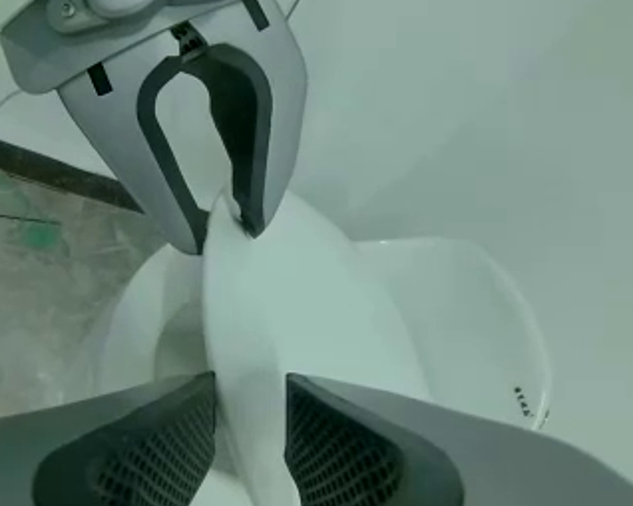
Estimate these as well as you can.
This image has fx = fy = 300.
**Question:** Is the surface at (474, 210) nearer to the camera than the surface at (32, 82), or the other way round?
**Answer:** The surface at (32, 82).

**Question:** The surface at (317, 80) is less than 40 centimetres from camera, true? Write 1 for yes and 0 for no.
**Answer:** 0

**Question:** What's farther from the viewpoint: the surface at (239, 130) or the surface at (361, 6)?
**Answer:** The surface at (361, 6).

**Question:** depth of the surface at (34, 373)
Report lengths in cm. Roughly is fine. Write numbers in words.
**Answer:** Thirty-nine centimetres.

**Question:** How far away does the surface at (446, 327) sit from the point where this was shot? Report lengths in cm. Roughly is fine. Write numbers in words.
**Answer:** Forty-eight centimetres.

